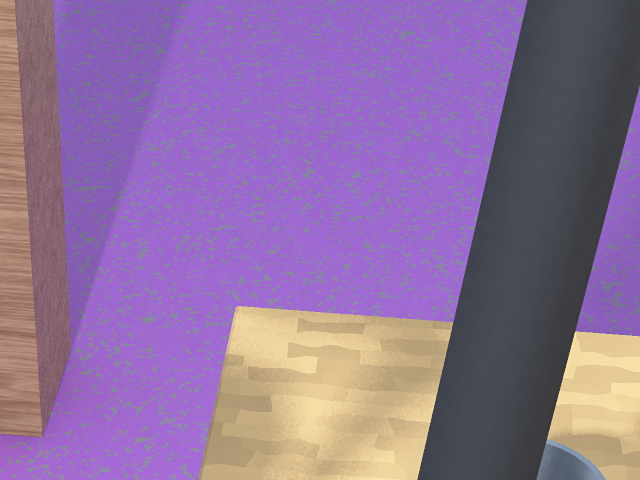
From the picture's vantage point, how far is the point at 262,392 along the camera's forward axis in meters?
1.13

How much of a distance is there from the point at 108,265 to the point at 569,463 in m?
1.96

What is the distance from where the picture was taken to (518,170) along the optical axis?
651 mm

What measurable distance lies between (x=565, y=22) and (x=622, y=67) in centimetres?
2.3

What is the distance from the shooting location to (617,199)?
301.3 centimetres

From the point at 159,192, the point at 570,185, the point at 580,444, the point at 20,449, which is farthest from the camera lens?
the point at 159,192

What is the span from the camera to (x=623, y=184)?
9.997 ft

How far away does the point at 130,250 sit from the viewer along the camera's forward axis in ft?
9.43

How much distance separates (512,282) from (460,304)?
2.7 centimetres

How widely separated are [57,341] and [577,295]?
195.6 cm

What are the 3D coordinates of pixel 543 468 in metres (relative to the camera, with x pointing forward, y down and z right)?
(0.935, 0.102, 0.100)

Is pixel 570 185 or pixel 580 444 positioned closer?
pixel 570 185

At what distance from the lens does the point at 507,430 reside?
0.69 m

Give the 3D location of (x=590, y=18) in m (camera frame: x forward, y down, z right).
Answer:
(0.622, -0.066, 0.080)

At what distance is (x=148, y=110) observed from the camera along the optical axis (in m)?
3.19

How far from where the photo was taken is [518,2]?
3513 mm

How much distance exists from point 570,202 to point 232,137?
8.171 ft

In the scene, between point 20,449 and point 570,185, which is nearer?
point 570,185

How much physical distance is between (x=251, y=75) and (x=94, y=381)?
80.5 centimetres

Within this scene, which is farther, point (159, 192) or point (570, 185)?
point (159, 192)

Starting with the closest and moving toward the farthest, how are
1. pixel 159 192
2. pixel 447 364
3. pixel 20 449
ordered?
pixel 447 364 < pixel 20 449 < pixel 159 192

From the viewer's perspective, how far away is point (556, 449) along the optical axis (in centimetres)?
92.7

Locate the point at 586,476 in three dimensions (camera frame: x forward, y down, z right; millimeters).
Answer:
(919, 103, 117)
